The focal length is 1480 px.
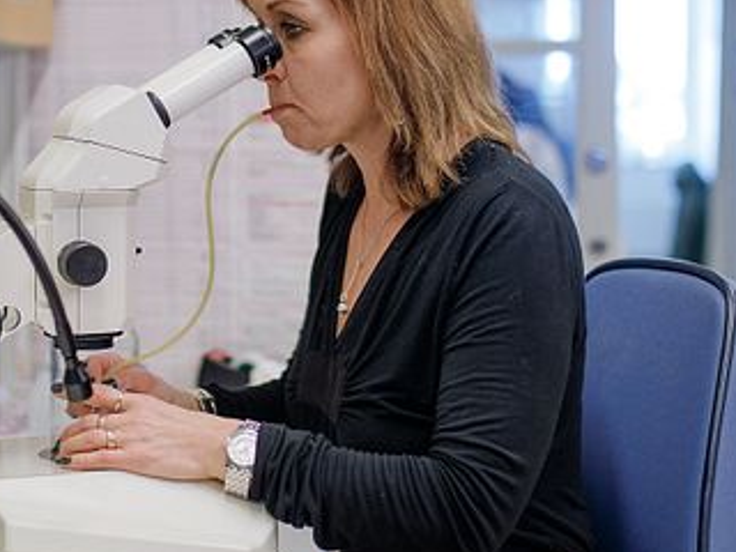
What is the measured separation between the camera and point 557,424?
1.50 meters

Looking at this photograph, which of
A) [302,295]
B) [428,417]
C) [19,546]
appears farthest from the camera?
[302,295]

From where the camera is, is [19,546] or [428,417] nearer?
[19,546]

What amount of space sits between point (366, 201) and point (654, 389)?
0.39 metres

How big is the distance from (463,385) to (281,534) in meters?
0.37

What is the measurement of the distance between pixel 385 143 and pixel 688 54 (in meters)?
8.46

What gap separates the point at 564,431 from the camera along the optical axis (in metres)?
1.53

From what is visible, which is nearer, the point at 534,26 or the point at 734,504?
the point at 734,504

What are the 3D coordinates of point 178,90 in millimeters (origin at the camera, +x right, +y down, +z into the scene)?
(-190, -185, 1468)

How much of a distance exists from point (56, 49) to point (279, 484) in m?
1.31

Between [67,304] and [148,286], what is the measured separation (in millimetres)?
1046

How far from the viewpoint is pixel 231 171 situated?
2438 mm

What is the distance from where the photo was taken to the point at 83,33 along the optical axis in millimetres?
2448

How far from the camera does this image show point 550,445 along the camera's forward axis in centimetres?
146

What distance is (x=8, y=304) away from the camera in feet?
4.56

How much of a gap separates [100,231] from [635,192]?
29.2 ft

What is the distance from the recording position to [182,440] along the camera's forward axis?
4.52 feet

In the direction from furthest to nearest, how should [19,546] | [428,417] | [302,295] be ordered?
[302,295] → [428,417] → [19,546]

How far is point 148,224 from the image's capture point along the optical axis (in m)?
2.46

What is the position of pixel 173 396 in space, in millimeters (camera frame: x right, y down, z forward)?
(-224, 139, 1696)

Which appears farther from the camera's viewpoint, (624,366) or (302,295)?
(302,295)

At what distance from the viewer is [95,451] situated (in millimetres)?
1377

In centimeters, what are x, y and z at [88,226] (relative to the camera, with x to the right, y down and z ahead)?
(-27, -5, 142)
